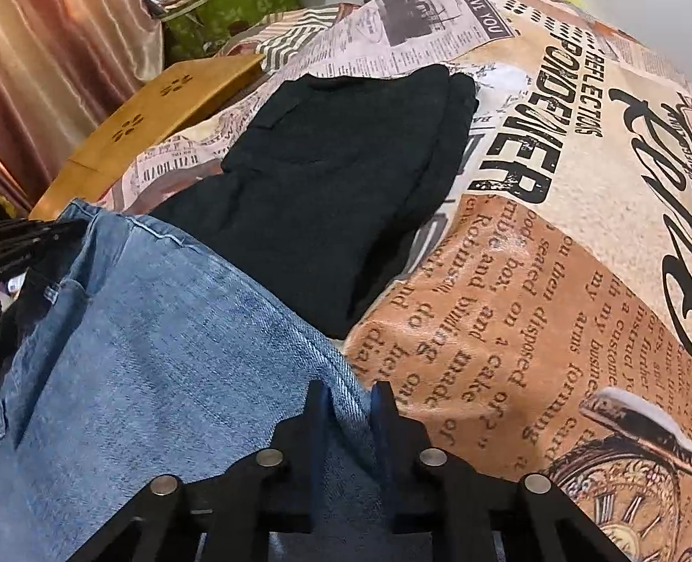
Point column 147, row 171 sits 12 inches from the camera.
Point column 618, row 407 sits 4 inches from the camera.
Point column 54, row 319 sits 7 inches from the camera.
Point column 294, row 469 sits 3 inches from the camera.
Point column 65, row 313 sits 7 inches from the camera.
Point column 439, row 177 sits 7 inches from the camera.
